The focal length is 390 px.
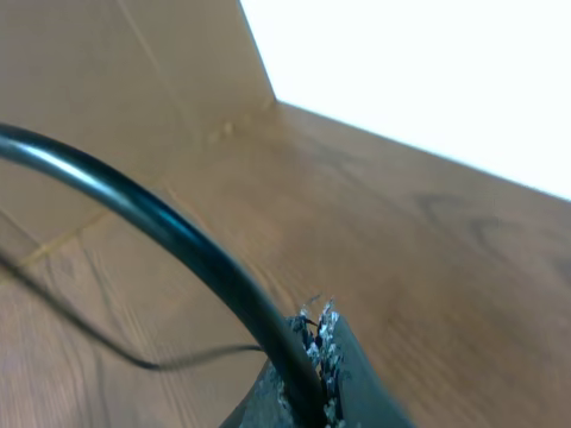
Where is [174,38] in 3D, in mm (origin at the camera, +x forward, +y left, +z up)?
(766, 216, 344)

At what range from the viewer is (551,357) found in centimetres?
36.2

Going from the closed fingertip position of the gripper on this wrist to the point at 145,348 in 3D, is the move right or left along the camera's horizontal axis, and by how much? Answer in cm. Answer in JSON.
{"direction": "left", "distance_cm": 19.6}

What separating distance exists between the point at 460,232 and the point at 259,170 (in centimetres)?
39.6

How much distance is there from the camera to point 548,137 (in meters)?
0.451

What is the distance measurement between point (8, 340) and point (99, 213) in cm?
28.1

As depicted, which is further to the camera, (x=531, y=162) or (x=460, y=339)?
(x=531, y=162)

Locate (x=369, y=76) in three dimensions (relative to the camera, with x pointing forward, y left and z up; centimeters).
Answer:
(64.2, -14.3, 23.2)

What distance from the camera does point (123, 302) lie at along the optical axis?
62.0 cm

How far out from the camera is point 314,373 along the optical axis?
0.233 feet

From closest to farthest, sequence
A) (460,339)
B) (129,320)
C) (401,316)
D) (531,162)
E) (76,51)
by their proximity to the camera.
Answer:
1. (460,339)
2. (401,316)
3. (531,162)
4. (129,320)
5. (76,51)

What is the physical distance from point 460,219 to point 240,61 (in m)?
0.598

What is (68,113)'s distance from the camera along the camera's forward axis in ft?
2.362

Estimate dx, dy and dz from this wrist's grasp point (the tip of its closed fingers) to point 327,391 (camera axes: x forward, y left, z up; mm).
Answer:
(-29, -2, 4)

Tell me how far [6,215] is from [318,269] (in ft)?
1.949

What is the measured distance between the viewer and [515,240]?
0.463 metres

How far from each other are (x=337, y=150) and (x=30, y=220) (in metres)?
0.599

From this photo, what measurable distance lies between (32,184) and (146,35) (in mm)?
350

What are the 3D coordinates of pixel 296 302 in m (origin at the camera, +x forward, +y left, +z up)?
(0.511, -0.016, -0.117)

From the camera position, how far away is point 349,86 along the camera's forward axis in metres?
0.702

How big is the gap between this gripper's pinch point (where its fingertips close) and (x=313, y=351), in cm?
1.5

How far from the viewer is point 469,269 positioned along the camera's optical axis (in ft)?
1.506

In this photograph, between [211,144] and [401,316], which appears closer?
[401,316]

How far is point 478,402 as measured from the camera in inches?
14.08

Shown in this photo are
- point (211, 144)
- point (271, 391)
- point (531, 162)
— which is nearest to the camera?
point (271, 391)

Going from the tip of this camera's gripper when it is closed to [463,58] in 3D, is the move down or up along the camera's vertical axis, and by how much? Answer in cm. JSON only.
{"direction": "up", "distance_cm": 23.4}
